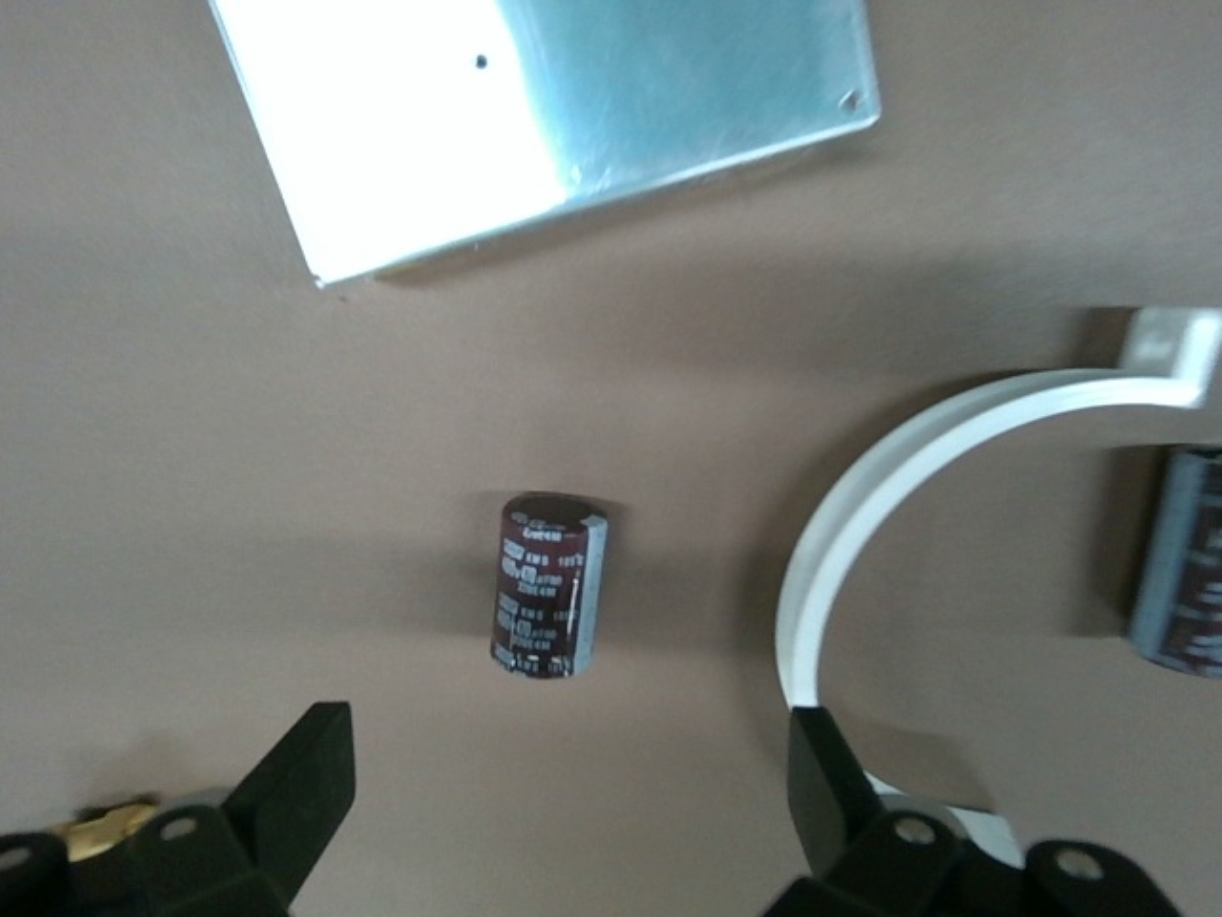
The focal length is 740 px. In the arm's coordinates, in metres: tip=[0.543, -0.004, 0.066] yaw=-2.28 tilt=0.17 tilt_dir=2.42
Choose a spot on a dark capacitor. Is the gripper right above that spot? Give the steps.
Dark capacitor: at (547, 587)
Where the gripper would land: (580, 648)
Error right in the image ≈ -0.008 m
Error up in the image ≈ 0.020 m
Image right, in the arm's axes = (cos(yaw), sin(yaw)) = (cos(-2.28), sin(-2.28)) = (-0.651, -0.759)
Image up, in the arm's axes = (-sin(yaw), cos(yaw)) = (0.759, -0.651)
Move = error right * image right + error up * image up = -0.008 * (-0.651, -0.759) + 0.020 * (0.759, -0.651) = (0.020, -0.007) m
Goal = tip + move = (0.543, -0.004) + (0.020, -0.007) = (0.563, -0.011) m
Length of the move = sqrt(0.020^2 + (-0.007)^2) = 0.021 m
Lined up (within 0.02 m)? 0.021 >= 0.02, so no
